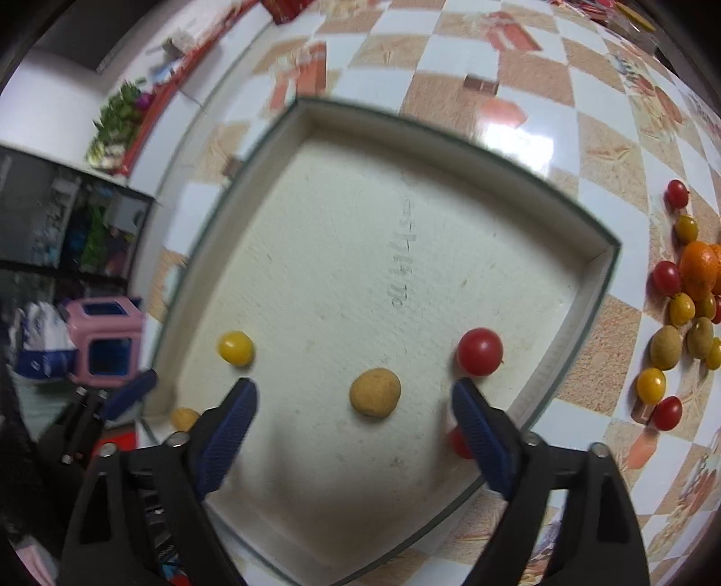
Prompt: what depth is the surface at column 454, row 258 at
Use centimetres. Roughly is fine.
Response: About 14 centimetres from the camera.

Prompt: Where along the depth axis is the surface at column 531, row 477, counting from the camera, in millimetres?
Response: The camera is 52 millimetres from the surface at column 531, row 477.

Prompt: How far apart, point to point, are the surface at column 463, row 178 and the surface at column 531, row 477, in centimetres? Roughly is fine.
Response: approx 15 centimetres

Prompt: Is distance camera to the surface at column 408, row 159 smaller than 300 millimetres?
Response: yes

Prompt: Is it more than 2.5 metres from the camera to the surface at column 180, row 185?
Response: no

